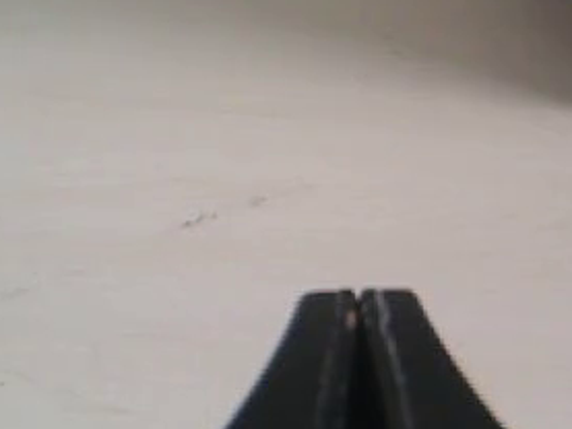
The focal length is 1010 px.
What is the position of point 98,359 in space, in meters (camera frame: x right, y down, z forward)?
(-0.058, 0.045, 0.332)

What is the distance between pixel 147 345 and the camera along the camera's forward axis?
33.7 cm

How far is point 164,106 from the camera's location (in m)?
0.436

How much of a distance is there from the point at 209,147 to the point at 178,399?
0.413 ft

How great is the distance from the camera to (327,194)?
0.398 meters

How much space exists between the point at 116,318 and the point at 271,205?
0.254 ft

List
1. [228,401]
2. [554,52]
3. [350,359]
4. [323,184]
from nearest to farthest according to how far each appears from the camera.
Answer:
[350,359] < [228,401] < [323,184] < [554,52]

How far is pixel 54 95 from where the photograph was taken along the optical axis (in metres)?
0.437

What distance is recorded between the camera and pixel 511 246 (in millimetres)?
381

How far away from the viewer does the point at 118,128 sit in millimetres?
422

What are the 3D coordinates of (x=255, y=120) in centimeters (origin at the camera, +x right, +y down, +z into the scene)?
(-1.3, -4.0, 43.1)

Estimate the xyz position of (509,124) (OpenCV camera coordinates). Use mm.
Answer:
(98, -39, 441)

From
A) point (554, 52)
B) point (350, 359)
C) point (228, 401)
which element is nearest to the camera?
point (350, 359)

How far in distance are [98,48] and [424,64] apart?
0.152 metres

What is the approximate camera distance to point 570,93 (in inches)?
18.23

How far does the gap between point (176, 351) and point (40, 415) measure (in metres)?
0.045

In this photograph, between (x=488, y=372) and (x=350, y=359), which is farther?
(x=488, y=372)

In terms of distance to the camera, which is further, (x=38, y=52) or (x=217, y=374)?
(x=38, y=52)

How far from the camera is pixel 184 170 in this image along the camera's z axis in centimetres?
40.4

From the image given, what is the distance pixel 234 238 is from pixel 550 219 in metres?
0.123

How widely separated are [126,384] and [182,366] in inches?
0.71

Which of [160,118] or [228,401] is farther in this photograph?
[160,118]

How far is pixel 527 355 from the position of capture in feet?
1.114
